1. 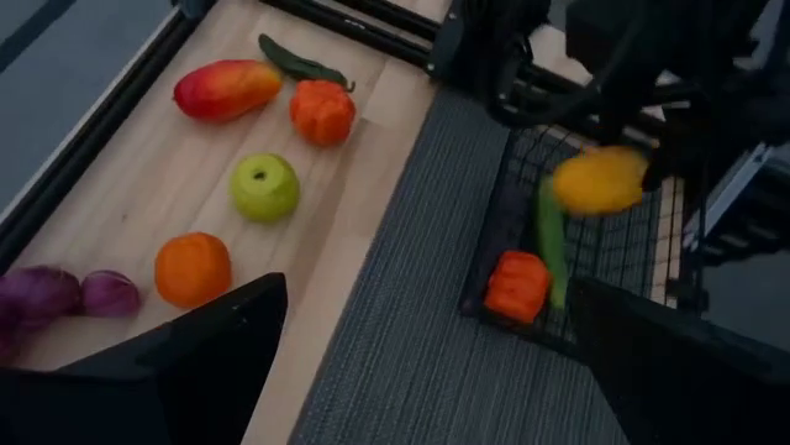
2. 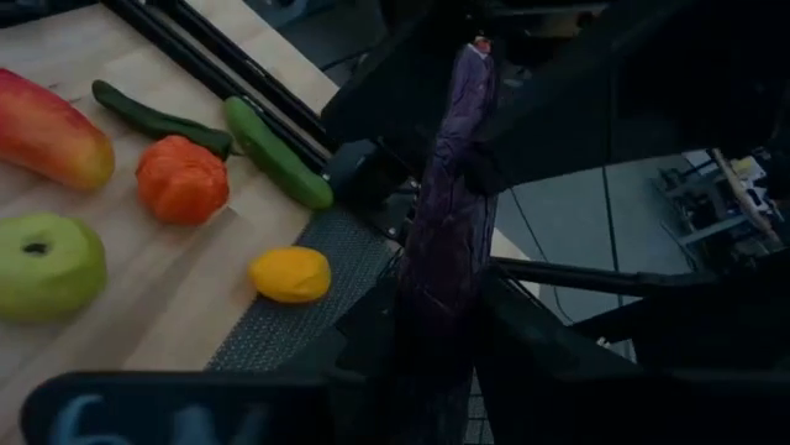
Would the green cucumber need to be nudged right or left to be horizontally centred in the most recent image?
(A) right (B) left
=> (A) right
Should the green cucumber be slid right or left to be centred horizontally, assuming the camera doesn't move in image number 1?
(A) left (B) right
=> (A) left
